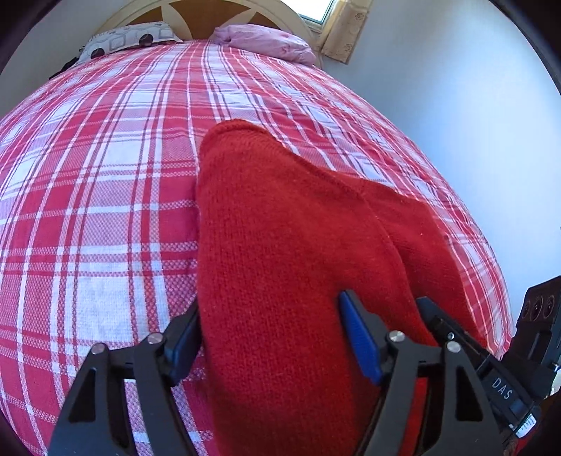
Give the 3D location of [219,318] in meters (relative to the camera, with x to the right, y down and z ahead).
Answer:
(-0.022, 0.032, 0.082)

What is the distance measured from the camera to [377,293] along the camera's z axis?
10.9 cm

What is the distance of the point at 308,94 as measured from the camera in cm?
46.5

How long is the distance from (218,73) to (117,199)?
45.9cm

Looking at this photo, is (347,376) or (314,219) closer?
(347,376)

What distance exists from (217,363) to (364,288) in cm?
8.4

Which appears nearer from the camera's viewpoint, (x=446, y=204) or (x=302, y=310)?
(x=302, y=310)

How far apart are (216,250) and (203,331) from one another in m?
0.04

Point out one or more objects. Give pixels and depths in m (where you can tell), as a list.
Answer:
- patterned pillow (129,36)
- pink pillow (263,41)
- plaid bedspread (104,195): 0.138 m
- sweater (281,245): 0.101 m

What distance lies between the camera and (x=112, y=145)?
17.2 centimetres

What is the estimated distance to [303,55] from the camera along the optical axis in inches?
35.64

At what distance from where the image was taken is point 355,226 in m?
0.14

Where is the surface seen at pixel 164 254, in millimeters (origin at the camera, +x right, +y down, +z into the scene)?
(-74, 10, 131)

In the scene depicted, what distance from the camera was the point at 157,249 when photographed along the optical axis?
131 mm

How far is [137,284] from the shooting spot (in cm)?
11.4

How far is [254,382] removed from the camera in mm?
69

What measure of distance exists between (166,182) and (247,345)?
15.3 centimetres

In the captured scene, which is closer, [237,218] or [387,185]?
[237,218]
